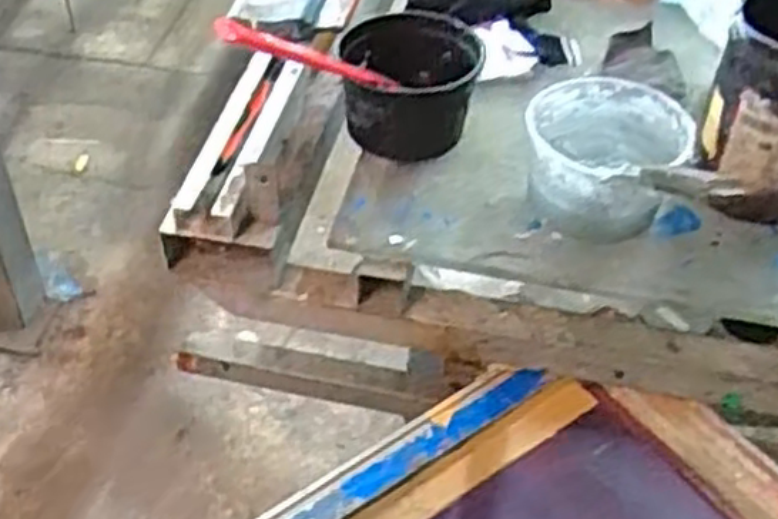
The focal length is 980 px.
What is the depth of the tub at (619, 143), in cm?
79.9
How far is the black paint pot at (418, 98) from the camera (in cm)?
88.8
